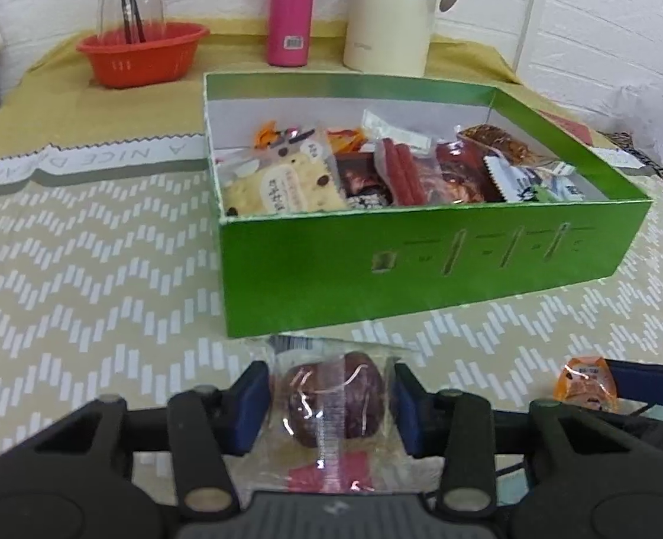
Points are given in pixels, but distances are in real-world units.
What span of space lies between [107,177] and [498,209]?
0.289m

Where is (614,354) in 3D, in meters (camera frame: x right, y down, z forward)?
(0.174, 0.053, 0.228)

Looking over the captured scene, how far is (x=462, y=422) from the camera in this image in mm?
85

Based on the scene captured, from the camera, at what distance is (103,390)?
178 mm

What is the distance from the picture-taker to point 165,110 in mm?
433

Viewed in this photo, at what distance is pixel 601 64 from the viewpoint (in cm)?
81.4

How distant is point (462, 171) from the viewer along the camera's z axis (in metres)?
0.287

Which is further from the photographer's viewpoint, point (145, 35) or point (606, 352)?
point (145, 35)

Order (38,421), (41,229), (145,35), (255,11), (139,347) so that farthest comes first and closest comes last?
(255,11) > (145,35) > (41,229) > (139,347) > (38,421)

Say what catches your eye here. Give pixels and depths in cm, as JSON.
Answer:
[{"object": "brown cake", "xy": [332, 404], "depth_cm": 13.3}, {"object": "green box", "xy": [433, 250], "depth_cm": 20.8}]

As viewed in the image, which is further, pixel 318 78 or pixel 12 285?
pixel 318 78

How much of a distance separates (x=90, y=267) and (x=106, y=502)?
0.218 m

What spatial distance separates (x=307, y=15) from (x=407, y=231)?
530 millimetres

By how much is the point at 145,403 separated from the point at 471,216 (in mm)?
172

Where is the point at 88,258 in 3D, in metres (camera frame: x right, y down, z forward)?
(-0.150, -0.006, 0.243)

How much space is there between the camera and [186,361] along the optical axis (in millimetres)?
199

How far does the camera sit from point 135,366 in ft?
0.627

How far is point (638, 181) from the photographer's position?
45.5cm
